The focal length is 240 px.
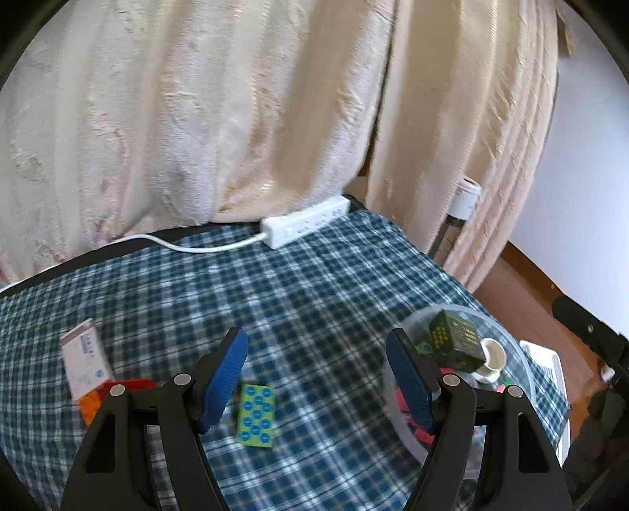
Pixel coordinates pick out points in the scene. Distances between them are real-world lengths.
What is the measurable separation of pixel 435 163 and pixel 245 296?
0.461 meters

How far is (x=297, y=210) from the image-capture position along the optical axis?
1.275 ft

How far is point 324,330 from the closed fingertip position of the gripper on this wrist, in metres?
0.154

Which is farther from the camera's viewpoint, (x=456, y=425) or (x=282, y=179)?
(x=282, y=179)

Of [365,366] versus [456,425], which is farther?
[365,366]

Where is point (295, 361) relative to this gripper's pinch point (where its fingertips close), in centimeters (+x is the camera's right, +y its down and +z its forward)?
(-2.1, 6.7, 11.4)

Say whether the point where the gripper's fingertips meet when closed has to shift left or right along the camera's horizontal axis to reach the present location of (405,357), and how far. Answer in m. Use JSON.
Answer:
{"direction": "right", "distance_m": 0.037}

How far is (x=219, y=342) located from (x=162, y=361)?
72mm

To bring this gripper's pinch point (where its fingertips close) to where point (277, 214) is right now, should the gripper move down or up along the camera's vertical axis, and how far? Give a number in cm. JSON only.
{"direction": "up", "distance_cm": 11.7}

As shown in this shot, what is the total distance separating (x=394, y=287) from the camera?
13.68 inches

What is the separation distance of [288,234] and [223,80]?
0.846 feet

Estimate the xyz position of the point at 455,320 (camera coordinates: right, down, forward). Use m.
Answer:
(0.168, 0.066, 0.252)

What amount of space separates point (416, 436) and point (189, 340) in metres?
0.264

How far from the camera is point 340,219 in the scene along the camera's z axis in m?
0.459

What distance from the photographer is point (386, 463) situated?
0.539ft

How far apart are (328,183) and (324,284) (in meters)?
0.148

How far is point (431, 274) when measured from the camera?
379 mm

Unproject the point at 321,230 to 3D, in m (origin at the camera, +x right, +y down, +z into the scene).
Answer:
(0.011, -0.066, 0.441)

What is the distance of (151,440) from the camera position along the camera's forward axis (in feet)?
0.478

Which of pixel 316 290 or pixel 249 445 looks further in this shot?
pixel 316 290

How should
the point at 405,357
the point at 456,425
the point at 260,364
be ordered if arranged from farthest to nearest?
the point at 260,364, the point at 405,357, the point at 456,425

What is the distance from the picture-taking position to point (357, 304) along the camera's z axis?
1.034 ft

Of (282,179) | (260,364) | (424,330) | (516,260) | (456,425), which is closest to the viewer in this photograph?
(456,425)

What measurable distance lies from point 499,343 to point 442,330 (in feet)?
0.356

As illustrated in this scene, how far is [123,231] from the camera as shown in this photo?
0.330 metres

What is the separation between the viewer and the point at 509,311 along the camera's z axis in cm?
136.2

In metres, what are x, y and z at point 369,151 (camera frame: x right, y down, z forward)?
(0.116, -0.246, 0.470)
